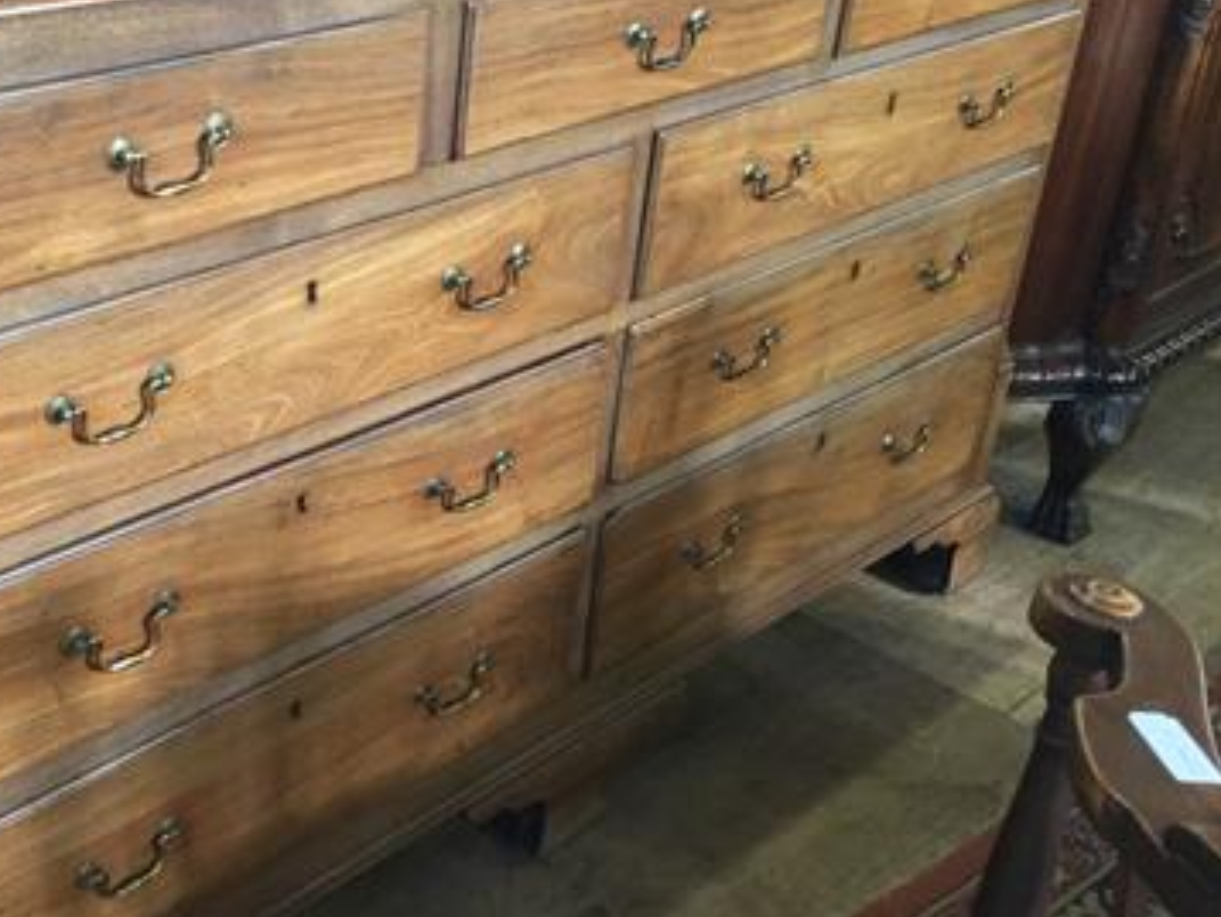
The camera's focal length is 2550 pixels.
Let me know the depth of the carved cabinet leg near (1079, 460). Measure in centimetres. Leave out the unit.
299
